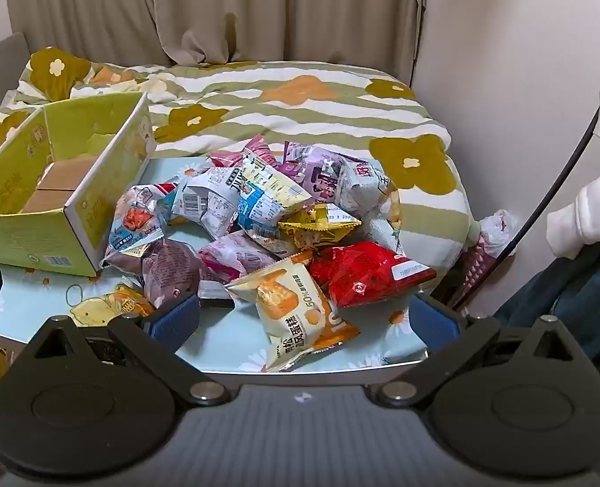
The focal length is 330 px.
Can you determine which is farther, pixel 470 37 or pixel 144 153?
pixel 470 37

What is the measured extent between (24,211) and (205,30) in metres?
1.183

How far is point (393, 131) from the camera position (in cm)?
93.3

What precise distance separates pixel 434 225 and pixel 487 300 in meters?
0.443

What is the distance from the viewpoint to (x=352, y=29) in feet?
4.084

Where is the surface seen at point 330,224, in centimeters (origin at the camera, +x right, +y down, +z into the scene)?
(3.1, -2.0, 33.0)

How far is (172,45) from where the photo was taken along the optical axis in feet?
3.811

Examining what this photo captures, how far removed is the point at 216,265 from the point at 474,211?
98.3cm

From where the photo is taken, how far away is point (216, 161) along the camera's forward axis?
0.412 metres

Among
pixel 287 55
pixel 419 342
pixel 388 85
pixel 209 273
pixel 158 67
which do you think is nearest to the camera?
pixel 419 342

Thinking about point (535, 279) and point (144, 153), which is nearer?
point (535, 279)

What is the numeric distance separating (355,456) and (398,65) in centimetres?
166.0

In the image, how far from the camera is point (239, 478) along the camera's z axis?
0.038 meters

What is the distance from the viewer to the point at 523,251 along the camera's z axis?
0.776 metres

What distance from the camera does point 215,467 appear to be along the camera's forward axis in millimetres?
40

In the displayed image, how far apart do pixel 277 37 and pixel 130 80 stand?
0.687 m

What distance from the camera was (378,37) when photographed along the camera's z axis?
1.276m

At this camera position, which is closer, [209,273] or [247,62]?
[209,273]

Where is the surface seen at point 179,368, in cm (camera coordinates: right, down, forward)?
(-2.6, 2.8, 6.5)

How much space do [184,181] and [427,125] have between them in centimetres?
80.2

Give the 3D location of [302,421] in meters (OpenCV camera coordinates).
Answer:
(0.000, 0.031, 0.050)

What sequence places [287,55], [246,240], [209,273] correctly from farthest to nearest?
[287,55]
[246,240]
[209,273]

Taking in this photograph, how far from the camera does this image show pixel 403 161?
837mm
